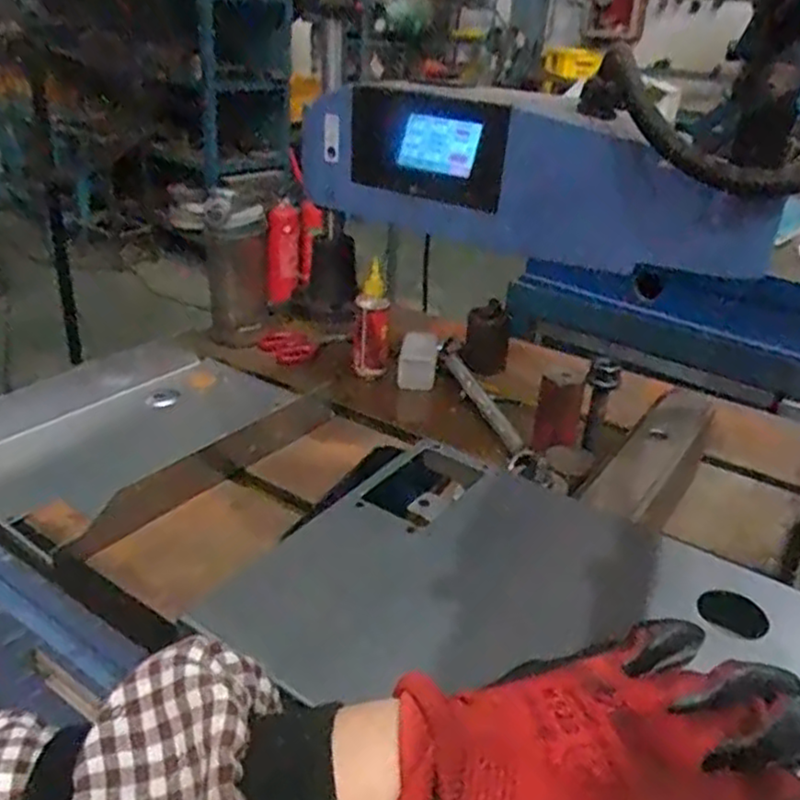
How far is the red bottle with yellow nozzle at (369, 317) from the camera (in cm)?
79.9
